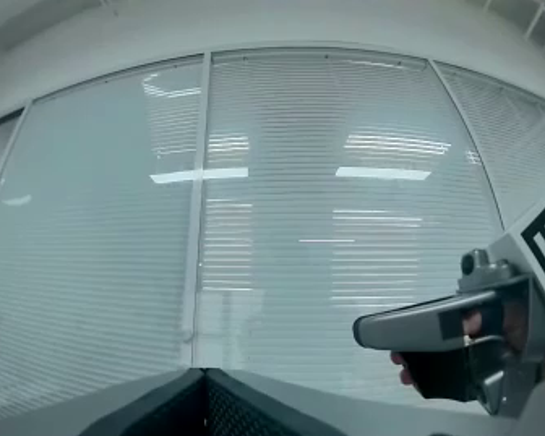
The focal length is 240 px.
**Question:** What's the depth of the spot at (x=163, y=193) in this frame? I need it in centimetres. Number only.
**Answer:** 76.7

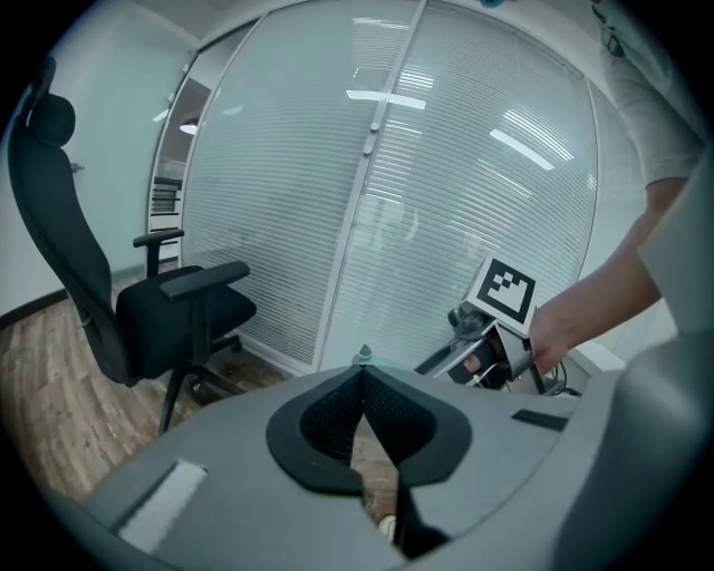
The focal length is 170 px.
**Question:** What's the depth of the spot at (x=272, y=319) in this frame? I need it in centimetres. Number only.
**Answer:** 80.2

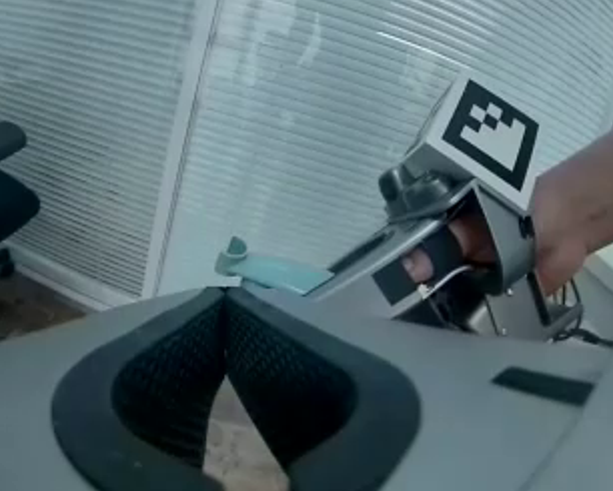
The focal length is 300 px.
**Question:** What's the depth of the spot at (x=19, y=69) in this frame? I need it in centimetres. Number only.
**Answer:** 42.2

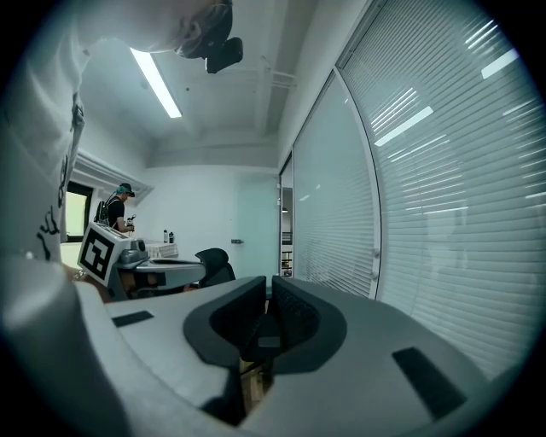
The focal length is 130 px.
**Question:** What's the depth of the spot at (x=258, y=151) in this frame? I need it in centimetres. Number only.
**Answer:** 255.6

